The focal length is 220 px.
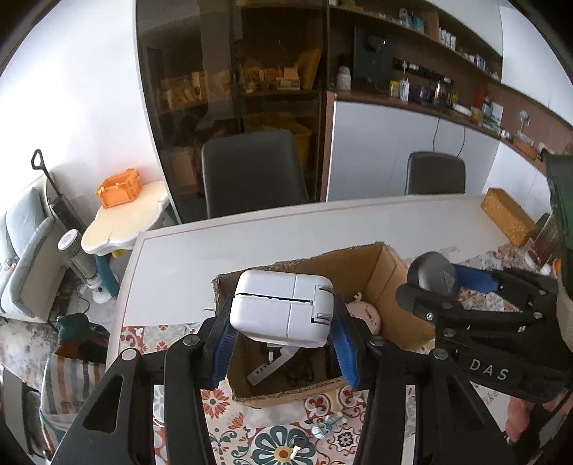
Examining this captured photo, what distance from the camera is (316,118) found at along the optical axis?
3.301ft

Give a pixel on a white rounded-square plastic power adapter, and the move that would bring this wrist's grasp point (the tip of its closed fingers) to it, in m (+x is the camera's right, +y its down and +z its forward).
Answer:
[281,309], offset (-0.001, -0.008, -0.044)

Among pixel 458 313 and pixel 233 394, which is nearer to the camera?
pixel 458 313

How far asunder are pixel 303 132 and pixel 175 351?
1.19m

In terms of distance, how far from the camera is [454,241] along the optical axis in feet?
1.60

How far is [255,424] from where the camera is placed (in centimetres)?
23.9

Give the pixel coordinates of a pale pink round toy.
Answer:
(362,313)

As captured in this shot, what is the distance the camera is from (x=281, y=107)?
38.45 inches

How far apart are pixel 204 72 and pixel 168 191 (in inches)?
25.32

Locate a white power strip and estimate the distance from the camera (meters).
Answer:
(267,370), 0.262 meters

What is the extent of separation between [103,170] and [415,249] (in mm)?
1809

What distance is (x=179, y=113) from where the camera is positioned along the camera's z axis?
838 millimetres

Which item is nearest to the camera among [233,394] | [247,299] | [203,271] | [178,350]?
[178,350]

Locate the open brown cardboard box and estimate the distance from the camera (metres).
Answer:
(380, 283), 0.311 metres

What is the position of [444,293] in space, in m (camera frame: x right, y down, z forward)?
(0.108, 0.034, 0.116)

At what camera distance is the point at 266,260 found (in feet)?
1.53

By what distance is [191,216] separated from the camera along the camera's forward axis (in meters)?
1.23

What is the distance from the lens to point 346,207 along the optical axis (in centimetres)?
59.3

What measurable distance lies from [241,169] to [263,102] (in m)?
0.45

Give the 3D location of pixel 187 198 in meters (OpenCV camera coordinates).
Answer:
(-0.552, -0.253, 1.151)

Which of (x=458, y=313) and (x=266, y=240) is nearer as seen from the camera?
(x=458, y=313)
